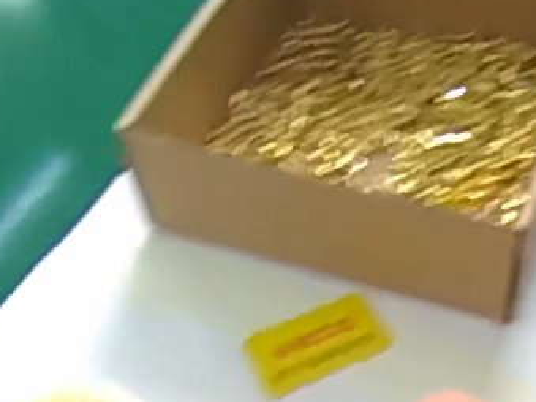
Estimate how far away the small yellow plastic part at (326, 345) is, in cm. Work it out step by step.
Edge pixels: (252, 372), (377, 315)
True size ≈ 6.6 cm
Size in the image = √((377 − 252)² + (372 − 315)²) = 137 px
Focal length ≈ 950 px
Depth = focal length × true size ÷ size in the image = 950 × 6.6 ÷ 137 = 45.8 cm
